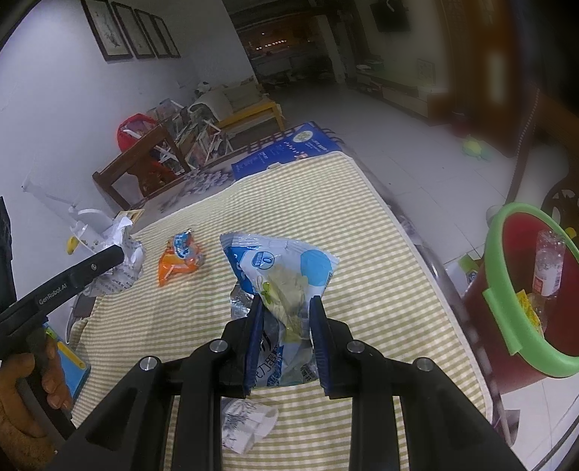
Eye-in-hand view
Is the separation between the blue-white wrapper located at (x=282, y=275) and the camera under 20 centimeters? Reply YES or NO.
YES

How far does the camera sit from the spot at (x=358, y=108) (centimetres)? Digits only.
265

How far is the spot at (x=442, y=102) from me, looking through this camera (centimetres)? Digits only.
172

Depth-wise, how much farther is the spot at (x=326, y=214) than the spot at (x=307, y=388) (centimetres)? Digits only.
17

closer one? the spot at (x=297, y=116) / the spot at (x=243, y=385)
spot at (x=243, y=385)

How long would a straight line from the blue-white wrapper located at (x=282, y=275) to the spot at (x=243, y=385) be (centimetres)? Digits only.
7

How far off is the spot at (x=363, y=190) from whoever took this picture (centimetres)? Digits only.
38

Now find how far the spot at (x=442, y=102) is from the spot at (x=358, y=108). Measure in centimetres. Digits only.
119

